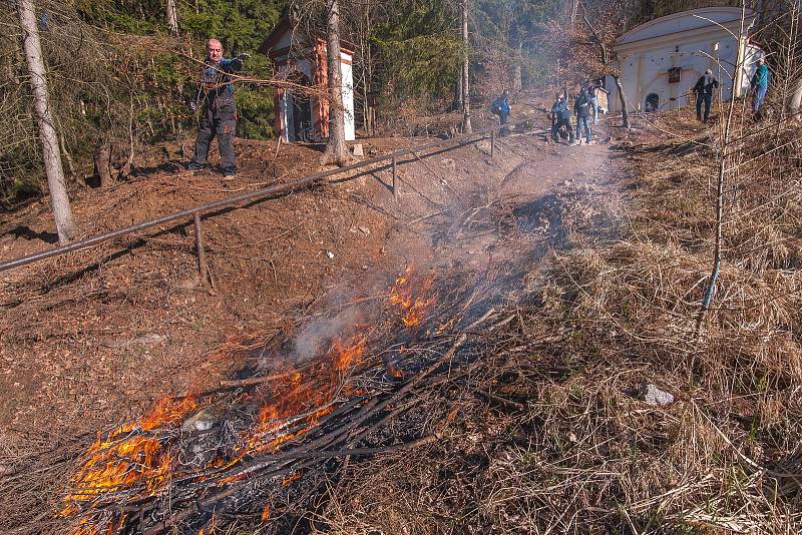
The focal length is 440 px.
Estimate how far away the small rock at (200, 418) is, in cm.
389.6
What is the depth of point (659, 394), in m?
3.20
